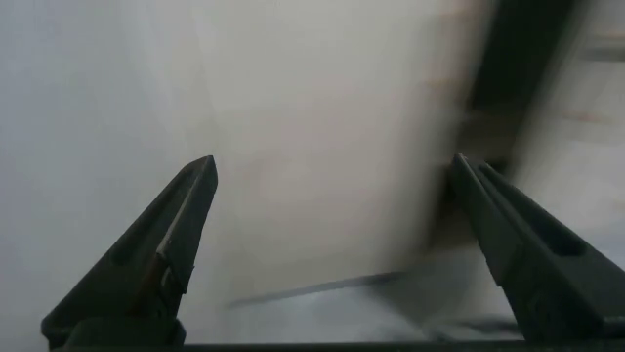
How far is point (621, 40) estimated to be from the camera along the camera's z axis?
42.9 centimetres

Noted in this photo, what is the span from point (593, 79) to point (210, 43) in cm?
53.7

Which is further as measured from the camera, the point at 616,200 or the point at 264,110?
the point at 616,200

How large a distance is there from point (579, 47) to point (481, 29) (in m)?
0.154

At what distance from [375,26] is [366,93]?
83 mm

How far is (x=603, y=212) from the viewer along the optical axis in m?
0.654

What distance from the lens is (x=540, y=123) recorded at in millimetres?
495

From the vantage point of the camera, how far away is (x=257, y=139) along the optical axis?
0.449 metres

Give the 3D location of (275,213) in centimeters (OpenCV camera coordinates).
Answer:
(-6.0, 5.7, 54.3)

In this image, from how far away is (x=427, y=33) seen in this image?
15.28 inches

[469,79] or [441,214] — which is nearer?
[469,79]

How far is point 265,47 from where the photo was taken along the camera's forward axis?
14.80 inches

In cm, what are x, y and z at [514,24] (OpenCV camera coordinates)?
(25.2, -19.2, 39.3)

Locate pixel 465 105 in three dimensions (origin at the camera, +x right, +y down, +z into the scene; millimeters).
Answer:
(221, -107, 456)

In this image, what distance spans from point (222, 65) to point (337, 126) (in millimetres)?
172

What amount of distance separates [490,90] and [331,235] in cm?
34.7

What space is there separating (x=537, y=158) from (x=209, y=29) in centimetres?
55.3

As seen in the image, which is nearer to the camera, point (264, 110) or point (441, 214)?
point (264, 110)

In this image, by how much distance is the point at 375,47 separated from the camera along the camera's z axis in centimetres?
39.1

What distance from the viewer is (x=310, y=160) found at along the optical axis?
48.3 centimetres

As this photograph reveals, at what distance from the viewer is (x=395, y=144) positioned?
0.484 metres
